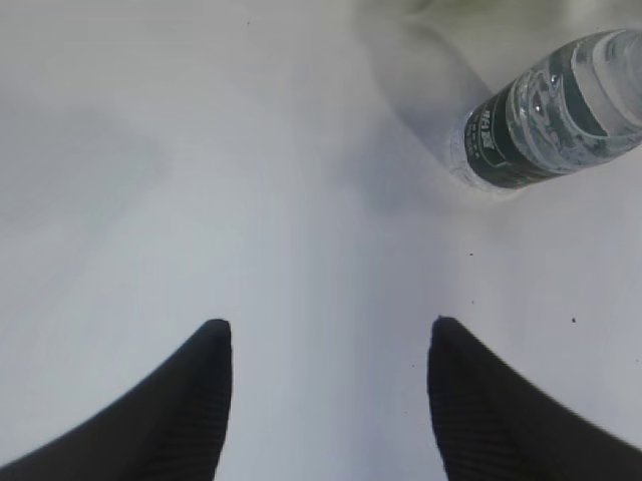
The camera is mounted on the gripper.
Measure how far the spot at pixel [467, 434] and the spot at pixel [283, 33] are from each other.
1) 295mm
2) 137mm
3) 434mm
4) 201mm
1) 295mm

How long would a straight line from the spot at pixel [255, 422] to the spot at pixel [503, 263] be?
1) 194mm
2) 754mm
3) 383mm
1) 194mm

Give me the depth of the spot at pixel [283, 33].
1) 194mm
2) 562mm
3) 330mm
3) 330mm

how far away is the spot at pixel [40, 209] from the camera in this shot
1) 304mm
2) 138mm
1) 304mm

